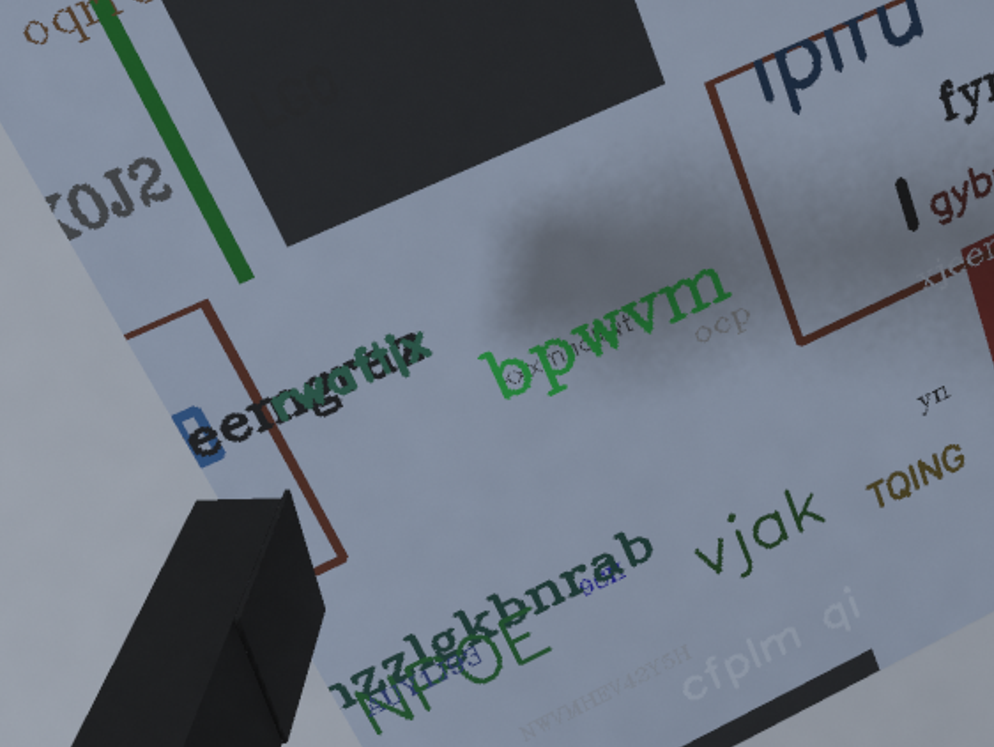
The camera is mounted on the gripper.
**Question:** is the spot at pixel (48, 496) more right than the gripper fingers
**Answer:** no

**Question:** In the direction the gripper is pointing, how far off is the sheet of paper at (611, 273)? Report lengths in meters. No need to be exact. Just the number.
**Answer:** 0.08

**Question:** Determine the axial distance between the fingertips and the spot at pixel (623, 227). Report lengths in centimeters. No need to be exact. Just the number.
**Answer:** 8

